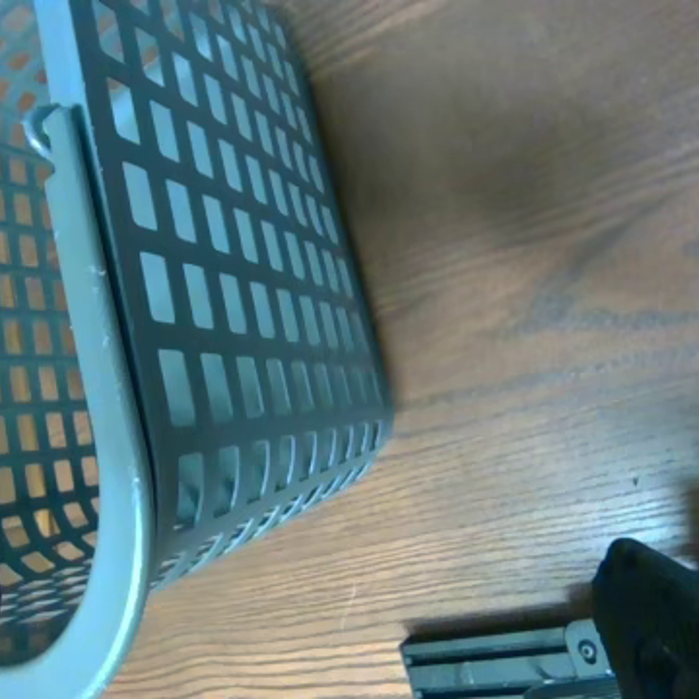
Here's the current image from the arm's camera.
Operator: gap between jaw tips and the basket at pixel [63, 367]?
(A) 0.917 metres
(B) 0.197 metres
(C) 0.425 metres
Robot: (C) 0.425 metres
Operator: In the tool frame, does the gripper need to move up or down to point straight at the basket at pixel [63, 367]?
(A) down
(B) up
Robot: (A) down
